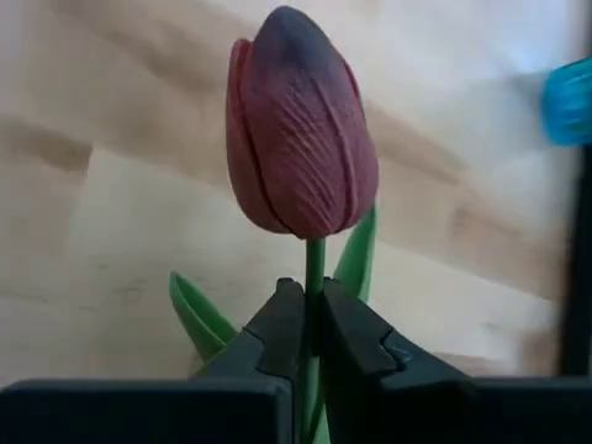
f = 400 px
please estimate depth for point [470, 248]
Around 8.8 in.

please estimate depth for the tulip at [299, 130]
Around 3.2 in.

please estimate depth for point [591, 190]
Around 12.3 in.

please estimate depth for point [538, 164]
Around 10.8 in.

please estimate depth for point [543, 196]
Around 11.0 in.

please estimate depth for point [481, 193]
Around 9.1 in.

